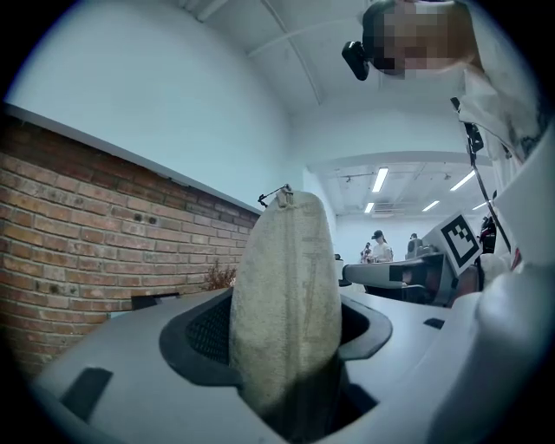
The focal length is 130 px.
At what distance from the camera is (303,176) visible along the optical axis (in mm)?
1372

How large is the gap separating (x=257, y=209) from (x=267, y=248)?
973mm

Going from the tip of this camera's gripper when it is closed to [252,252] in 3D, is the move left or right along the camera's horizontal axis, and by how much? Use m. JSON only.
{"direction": "left", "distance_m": 0.024}

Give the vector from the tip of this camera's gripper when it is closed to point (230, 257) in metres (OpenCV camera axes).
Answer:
(-0.353, 0.189, 0.819)

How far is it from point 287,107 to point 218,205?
194.7 cm

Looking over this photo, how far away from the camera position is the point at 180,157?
505 millimetres

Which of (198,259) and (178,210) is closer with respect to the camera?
(178,210)

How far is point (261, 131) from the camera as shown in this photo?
1.075m

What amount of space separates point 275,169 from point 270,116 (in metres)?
0.658

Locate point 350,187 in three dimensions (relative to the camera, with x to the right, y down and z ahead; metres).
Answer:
(2.142, -1.093, 3.431)

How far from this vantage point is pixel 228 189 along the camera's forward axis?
30.34 inches

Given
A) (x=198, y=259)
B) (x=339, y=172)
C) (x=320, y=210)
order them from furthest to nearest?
(x=339, y=172)
(x=198, y=259)
(x=320, y=210)

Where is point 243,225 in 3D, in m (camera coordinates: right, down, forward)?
(-0.276, 0.005, 1.060)

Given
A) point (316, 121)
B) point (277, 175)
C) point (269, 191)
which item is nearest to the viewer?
point (269, 191)

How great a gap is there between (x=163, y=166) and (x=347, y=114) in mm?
2069

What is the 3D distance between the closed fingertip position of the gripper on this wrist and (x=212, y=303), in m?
0.062

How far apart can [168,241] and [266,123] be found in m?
1.355

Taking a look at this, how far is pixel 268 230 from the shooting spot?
0.088m

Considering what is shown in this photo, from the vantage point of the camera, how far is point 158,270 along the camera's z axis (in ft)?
1.659

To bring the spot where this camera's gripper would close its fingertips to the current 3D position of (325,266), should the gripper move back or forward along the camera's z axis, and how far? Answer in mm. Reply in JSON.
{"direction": "back", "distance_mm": 34}

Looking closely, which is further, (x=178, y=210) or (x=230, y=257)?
(x=230, y=257)

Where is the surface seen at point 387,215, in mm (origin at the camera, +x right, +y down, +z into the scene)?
(4021, -362, 3949)

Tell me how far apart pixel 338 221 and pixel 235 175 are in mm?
4787

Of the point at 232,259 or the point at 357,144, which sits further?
the point at 357,144

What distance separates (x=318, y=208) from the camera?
0.095 metres

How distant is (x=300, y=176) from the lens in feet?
4.528

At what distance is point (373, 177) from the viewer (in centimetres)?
278.9
